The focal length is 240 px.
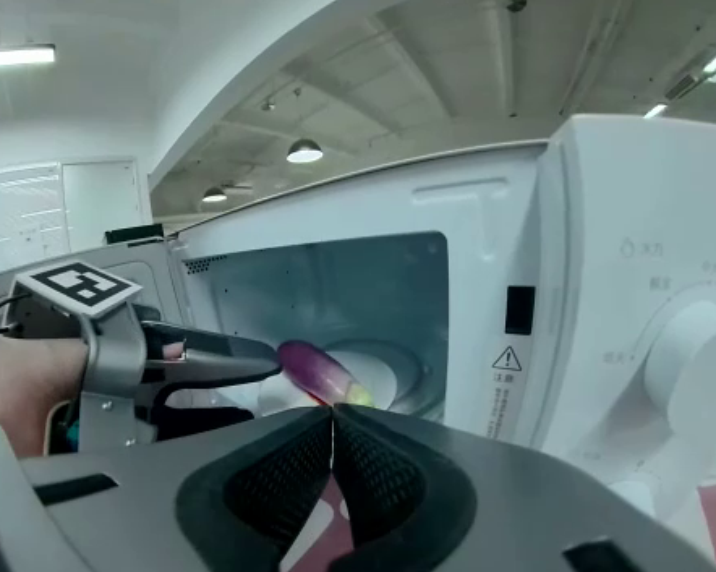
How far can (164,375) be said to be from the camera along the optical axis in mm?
127

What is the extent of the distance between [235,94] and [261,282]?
1884 millimetres

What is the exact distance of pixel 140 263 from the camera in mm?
206

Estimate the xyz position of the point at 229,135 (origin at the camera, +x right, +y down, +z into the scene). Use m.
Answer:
(-2.290, -2.759, 3.679)

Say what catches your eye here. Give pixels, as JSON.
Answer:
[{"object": "white microwave oven", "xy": [630, 295]}, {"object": "eggplant", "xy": [315, 368]}]

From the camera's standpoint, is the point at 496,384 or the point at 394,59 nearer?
the point at 496,384

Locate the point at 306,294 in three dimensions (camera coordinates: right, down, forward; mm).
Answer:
(-97, 15, 458)

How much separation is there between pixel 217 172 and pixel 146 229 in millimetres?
3776

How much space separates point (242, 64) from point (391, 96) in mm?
3459

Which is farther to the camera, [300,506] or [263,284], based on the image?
[263,284]

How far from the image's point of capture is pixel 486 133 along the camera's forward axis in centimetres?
411.5

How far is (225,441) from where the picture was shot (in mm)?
67

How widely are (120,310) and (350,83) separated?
4.445 m

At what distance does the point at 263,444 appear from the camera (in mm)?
69

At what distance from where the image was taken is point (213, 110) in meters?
1.517

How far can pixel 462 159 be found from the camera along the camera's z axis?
9.4cm

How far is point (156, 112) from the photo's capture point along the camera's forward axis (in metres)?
1.986

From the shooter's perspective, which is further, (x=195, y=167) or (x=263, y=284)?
(x=195, y=167)
